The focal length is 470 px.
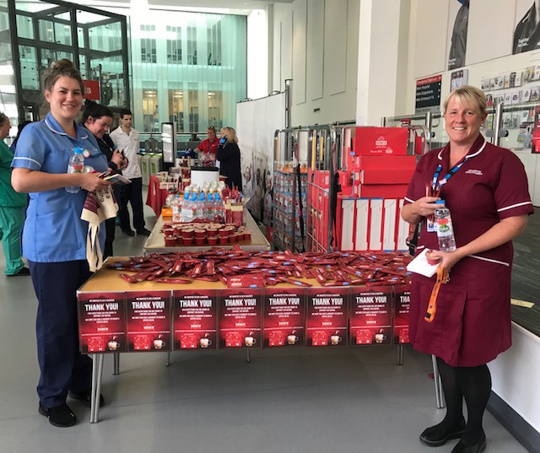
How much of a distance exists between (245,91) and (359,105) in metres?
12.4

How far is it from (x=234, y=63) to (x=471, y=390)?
55.4 feet

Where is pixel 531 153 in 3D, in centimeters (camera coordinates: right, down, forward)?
(315, -87, 561)

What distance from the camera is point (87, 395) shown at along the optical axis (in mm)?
2604

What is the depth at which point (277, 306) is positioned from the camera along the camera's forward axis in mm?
2295

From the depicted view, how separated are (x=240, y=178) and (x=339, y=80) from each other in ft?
10.3

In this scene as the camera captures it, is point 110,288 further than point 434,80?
No

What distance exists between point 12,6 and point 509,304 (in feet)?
30.3

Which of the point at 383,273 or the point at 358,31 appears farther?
the point at 358,31

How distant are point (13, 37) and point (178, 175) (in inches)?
178

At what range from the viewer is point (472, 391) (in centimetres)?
204

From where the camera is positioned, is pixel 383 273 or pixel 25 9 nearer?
pixel 383 273

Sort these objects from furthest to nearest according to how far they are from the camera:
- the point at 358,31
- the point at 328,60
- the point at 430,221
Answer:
1. the point at 328,60
2. the point at 358,31
3. the point at 430,221

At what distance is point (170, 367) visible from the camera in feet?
10.0

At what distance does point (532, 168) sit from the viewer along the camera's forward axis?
5.67 m

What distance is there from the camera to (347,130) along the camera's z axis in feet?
12.9

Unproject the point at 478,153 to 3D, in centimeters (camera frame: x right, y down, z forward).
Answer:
(84, -29, 188)

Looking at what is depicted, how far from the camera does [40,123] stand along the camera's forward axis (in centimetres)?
223

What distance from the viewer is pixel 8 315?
393cm

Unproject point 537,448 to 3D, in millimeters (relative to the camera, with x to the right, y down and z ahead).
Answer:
(1226, 1019, 2143)

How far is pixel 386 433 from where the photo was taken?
2.34m

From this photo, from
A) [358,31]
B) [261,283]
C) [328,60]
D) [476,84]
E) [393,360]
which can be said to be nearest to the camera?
[261,283]

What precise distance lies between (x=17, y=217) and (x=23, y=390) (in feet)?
9.08
